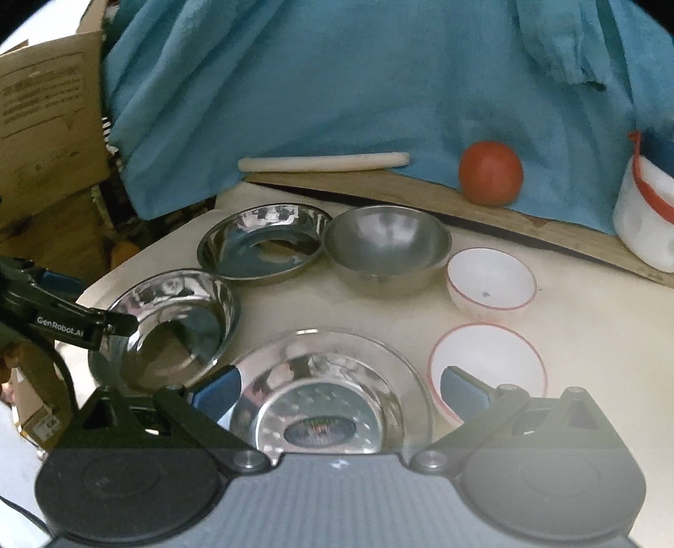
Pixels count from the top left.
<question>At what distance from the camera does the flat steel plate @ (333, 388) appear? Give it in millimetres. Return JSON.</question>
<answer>{"answer_mm": 225}</answer>
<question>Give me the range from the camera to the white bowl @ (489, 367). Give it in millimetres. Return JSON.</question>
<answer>{"answer_mm": 212}</answer>
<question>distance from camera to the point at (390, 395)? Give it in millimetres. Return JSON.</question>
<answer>{"answer_mm": 216}</answer>
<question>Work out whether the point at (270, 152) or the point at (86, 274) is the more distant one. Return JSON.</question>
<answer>{"answer": "point at (270, 152)"}</answer>
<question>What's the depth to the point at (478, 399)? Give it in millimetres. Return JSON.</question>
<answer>{"answer_mm": 96}</answer>
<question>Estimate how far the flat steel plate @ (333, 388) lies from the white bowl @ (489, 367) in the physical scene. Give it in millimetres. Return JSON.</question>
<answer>{"answer_mm": 116}</answer>
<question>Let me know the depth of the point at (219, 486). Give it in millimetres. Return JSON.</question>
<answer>{"answer_mm": 48}</answer>
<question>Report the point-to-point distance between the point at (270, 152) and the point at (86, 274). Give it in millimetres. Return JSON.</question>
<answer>{"answer_mm": 291}</answer>
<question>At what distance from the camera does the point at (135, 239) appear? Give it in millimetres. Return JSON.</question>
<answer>{"answer_mm": 347}</answer>
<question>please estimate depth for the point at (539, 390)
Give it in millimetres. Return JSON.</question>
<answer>{"answer_mm": 185}</answer>
